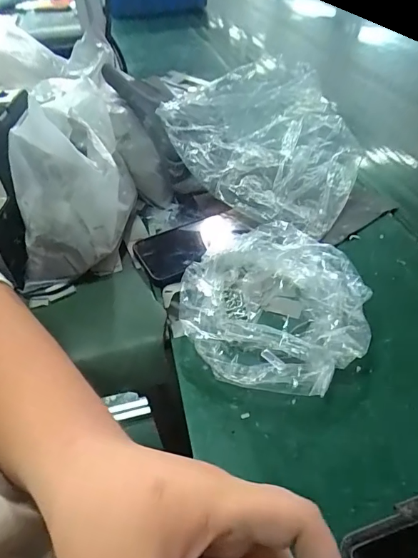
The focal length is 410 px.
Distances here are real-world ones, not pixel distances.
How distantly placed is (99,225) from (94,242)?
19 millimetres

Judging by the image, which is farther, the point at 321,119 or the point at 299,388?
the point at 321,119

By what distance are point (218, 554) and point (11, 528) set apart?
10.8 centimetres

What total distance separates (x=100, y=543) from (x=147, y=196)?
42.7 cm

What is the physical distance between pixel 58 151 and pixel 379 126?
2.652 feet

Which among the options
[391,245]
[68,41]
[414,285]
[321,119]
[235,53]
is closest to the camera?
[414,285]

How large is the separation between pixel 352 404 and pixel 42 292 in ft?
1.01

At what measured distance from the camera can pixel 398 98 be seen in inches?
33.66

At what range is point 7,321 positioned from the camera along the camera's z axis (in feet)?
0.95

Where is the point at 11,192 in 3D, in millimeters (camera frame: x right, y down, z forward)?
(-197, -86, 409)

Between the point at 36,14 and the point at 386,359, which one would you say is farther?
the point at 36,14

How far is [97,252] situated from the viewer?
0.43m

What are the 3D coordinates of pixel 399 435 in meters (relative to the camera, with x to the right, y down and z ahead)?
(0.139, 0.114, 0.300)

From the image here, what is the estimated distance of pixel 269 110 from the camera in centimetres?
56.6

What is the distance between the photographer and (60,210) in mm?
402

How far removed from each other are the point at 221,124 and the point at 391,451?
1.382ft

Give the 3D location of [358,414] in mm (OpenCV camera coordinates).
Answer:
(114, 103, 313)

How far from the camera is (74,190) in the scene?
415 millimetres

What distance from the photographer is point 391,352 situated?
13.71 inches

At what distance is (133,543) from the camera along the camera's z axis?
16.7 cm

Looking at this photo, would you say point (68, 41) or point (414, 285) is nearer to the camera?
point (414, 285)

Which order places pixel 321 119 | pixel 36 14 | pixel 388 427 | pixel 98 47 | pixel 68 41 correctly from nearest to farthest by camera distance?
pixel 388 427, pixel 321 119, pixel 98 47, pixel 68 41, pixel 36 14

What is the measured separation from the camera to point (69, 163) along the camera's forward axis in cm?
39.7
